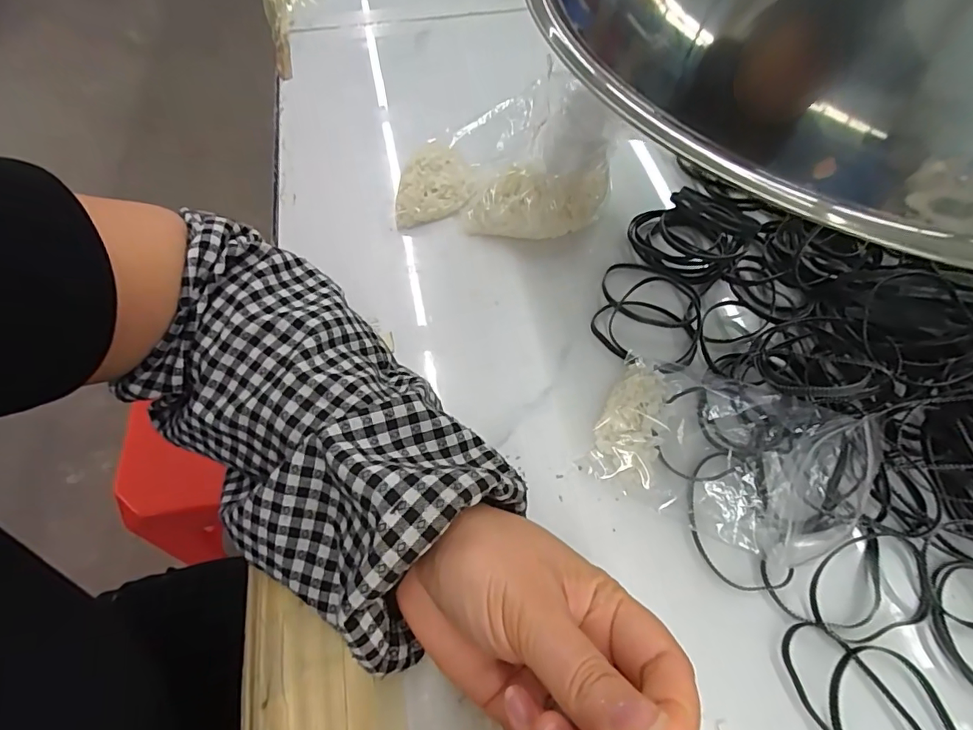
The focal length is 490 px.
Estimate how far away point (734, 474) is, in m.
0.26
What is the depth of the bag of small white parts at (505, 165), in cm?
34.3
